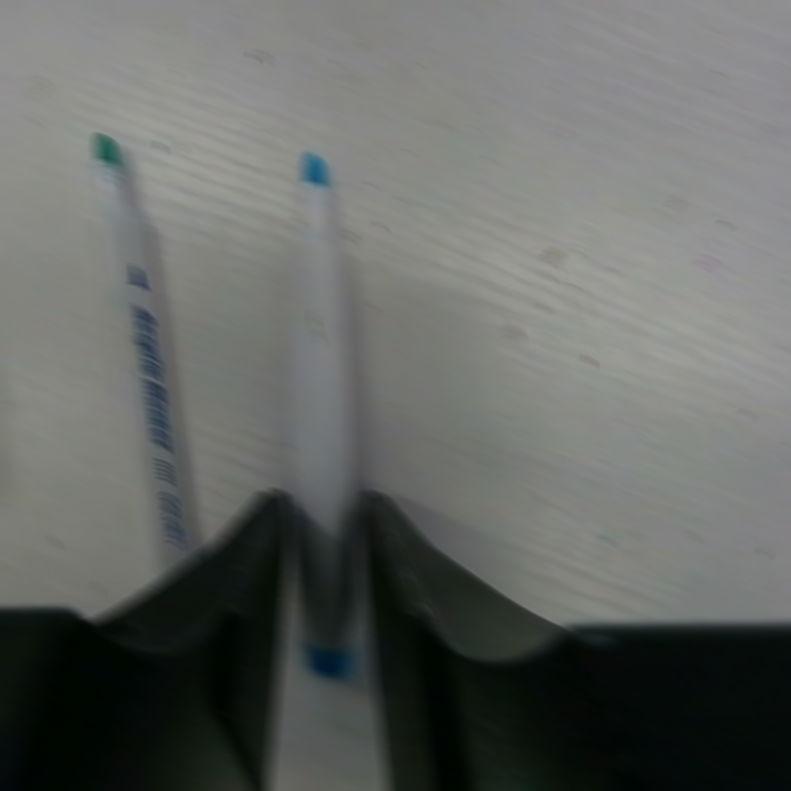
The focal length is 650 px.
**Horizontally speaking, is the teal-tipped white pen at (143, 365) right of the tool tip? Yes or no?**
no

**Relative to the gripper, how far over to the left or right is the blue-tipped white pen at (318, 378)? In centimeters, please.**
left by 0.1 centimeters

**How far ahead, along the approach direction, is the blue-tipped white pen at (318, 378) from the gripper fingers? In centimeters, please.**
about 1.3 centimeters

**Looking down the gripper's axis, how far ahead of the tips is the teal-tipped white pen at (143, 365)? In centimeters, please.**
about 2.0 centimeters

